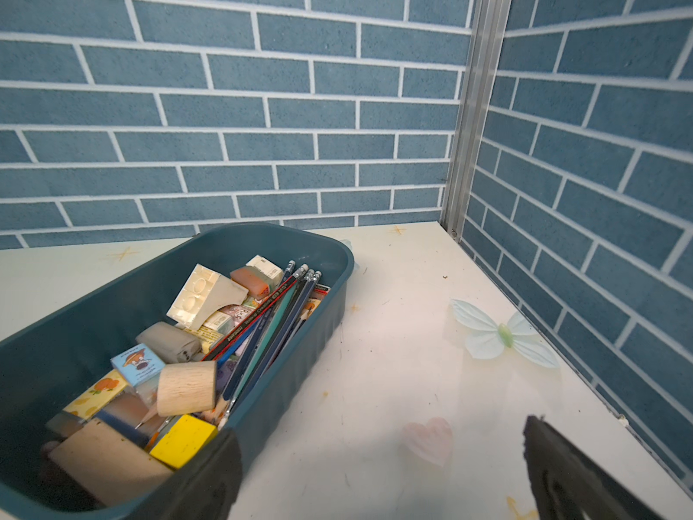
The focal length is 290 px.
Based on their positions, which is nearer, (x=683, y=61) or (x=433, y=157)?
(x=683, y=61)

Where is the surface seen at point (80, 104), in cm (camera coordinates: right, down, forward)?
(-31.3, -17.2, 39.0)

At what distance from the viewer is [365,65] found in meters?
0.38

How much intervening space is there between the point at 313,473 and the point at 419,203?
0.40 metres

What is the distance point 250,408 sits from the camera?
6.35 inches

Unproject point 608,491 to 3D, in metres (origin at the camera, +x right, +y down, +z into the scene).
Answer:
(0.057, 0.047, 0.056)

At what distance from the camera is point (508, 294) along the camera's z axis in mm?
412

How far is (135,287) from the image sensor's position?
0.856ft

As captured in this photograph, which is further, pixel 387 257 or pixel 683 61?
pixel 387 257

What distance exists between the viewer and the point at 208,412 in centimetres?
20.0

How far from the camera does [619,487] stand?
57 millimetres

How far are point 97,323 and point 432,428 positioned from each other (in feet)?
0.86

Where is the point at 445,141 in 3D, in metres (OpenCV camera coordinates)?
(0.157, -0.170, 0.444)

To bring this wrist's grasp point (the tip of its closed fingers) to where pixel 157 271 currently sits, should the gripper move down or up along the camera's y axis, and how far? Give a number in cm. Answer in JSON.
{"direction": "up", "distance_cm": 4.3}

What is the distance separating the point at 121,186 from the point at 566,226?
57.3cm

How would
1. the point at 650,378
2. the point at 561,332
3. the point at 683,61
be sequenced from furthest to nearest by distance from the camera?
the point at 561,332 > the point at 650,378 > the point at 683,61

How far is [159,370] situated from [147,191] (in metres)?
0.31

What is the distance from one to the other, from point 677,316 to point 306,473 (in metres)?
0.31

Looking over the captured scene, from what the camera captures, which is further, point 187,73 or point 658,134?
point 187,73

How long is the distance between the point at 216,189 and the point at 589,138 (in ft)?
1.53

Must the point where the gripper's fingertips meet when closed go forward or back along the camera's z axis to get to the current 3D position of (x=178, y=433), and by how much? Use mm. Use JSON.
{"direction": "forward", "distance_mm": 93}

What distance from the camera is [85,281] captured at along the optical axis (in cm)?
37.1

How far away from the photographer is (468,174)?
463mm

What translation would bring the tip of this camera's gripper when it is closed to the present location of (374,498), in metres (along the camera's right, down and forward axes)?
(0.008, 0.086, 0.085)

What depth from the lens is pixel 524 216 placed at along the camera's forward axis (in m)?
0.37

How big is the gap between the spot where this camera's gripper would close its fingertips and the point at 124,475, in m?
0.16

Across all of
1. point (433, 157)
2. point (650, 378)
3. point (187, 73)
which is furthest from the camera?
point (433, 157)
